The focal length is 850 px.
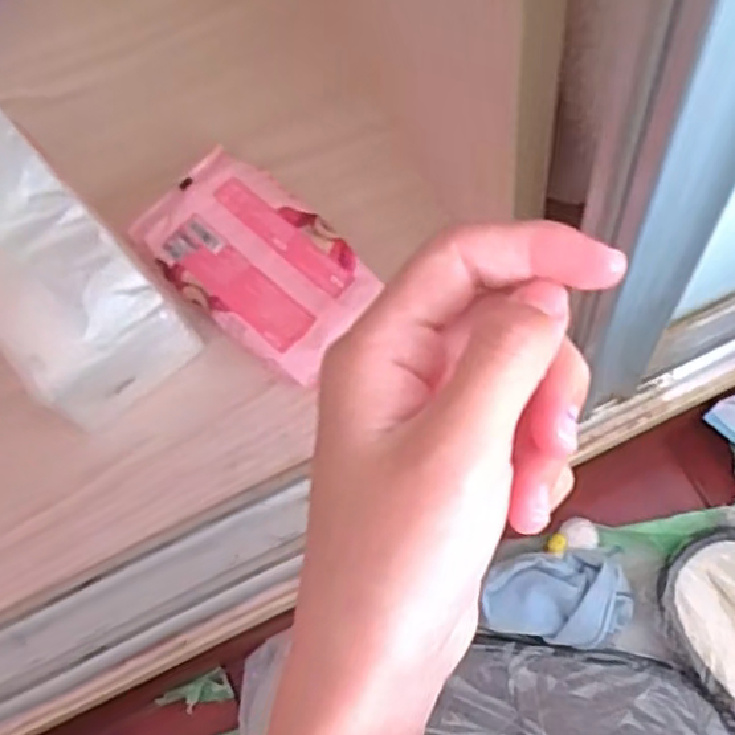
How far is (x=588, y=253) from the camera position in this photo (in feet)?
0.676

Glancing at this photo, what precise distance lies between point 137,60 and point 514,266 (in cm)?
54.1

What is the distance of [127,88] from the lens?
0.665 meters

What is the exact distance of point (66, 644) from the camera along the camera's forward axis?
0.513m

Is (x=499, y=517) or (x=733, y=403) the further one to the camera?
(x=733, y=403)

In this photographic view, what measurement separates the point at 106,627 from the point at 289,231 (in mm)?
268

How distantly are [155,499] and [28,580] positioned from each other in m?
0.088

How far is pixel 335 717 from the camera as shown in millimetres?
195

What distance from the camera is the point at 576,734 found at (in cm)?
50.6

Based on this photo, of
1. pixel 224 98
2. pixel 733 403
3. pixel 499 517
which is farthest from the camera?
pixel 224 98

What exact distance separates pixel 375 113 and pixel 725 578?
39.7cm

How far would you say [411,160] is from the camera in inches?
23.91

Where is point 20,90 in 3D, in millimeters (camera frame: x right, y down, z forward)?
(-231, -178, 656)

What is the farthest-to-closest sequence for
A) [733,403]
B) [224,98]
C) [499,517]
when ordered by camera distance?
[224,98]
[733,403]
[499,517]

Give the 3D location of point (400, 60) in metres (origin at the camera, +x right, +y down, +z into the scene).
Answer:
(0.027, -0.204, 0.638)

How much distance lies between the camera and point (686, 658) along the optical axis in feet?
1.673

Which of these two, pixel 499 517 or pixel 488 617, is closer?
pixel 499 517

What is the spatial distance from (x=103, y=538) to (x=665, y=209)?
0.395m

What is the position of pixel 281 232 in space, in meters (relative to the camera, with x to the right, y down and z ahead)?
(-0.050, -0.078, 0.562)

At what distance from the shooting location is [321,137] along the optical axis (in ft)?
2.071

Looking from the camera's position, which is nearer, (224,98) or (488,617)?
(488,617)

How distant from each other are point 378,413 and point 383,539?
0.096 feet

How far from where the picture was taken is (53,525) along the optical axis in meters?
0.543
